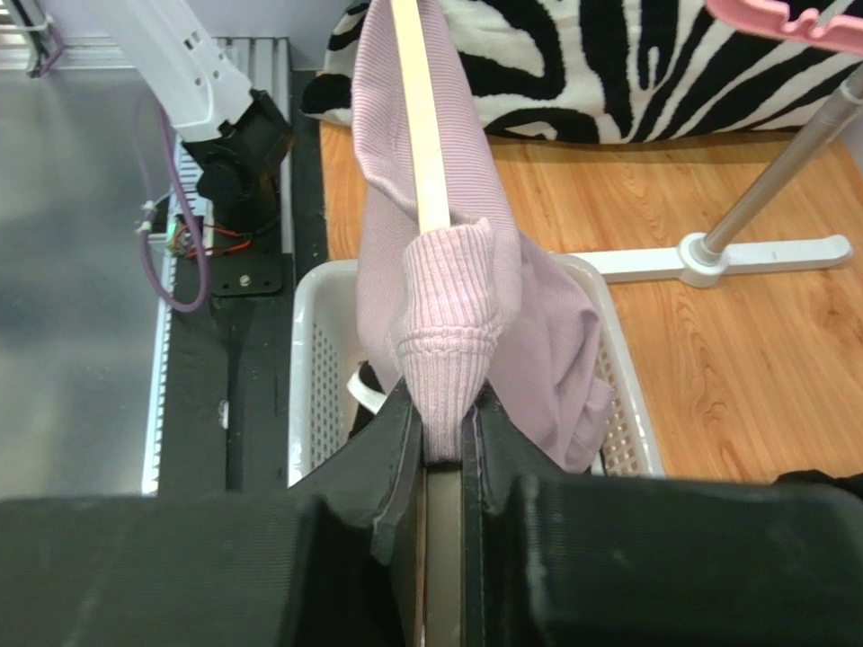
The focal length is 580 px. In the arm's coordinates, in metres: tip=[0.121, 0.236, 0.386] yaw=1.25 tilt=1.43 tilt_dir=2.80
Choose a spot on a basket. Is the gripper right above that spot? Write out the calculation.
Basket: at (326, 344)
Spot straight below the gripper: (438, 388)
Error right in the picture: about -0.061 m
Error up in the picture: about 0.181 m
Picture right, in the arm's axes = (cos(yaw), sin(yaw)) = (cos(1.25), sin(1.25)) = (0.315, 0.949)
Picture up, in the arm's axes = (-sin(yaw), cos(yaw)) = (-0.949, 0.315)
Move = error right * picture right + error up * picture up = -0.061 * (0.315, 0.949) + 0.181 * (-0.949, 0.315) = (-0.191, -0.001) m
New position = tip + move = (0.121, 0.236) + (-0.191, -0.001) = (-0.070, 0.235) m
Distance to move = sqrt((-0.191)^2 + (-0.001)^2) = 0.191 m
Lined up (within 0.02 m)? 0.191 >= 0.02, so no
